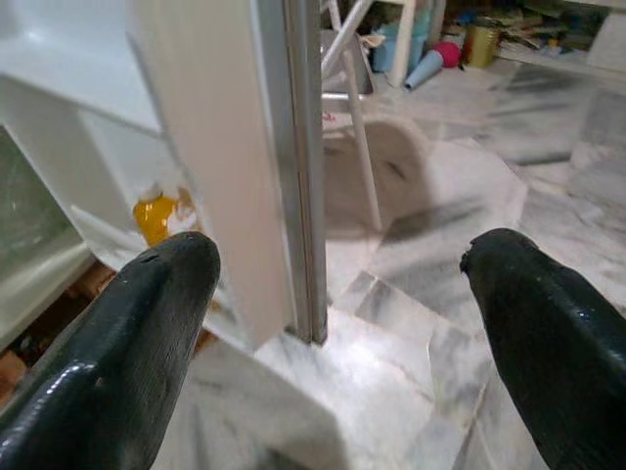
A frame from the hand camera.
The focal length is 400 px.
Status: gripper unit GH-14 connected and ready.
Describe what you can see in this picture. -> Two dark gripper fingers are in front of what looks like an open fridge door with shelves, above a marble-patterned floor with a stand and clutter in the background.
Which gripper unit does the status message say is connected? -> Unit GH-14
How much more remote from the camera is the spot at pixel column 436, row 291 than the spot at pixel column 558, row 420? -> 89.6 cm
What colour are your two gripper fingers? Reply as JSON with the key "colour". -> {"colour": "black"}
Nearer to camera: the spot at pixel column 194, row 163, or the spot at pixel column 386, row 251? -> the spot at pixel column 194, row 163
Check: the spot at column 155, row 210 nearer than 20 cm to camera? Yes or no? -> no
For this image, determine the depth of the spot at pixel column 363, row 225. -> 111.3 cm
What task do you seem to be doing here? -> I seem to be opening or closing a fridge door.
